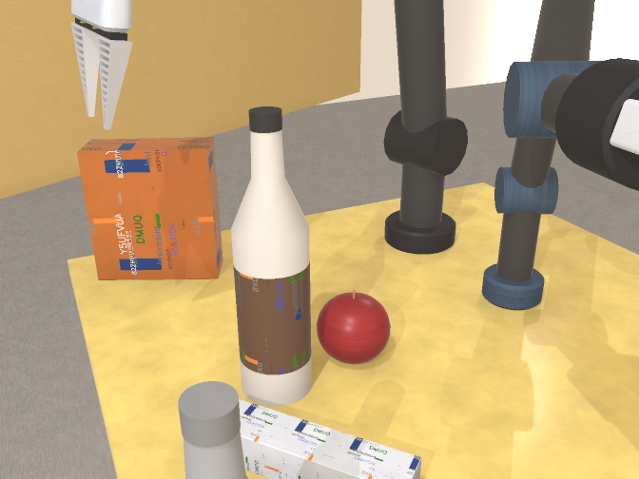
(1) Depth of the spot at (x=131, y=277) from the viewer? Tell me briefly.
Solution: 91.8 centimetres or so.
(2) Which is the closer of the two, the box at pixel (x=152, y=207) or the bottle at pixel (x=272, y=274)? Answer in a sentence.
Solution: The nearer one is the bottle.
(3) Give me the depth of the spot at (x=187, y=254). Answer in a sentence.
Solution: That's 90.5 centimetres.
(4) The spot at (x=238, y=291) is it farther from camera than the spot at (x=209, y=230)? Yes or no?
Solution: No.
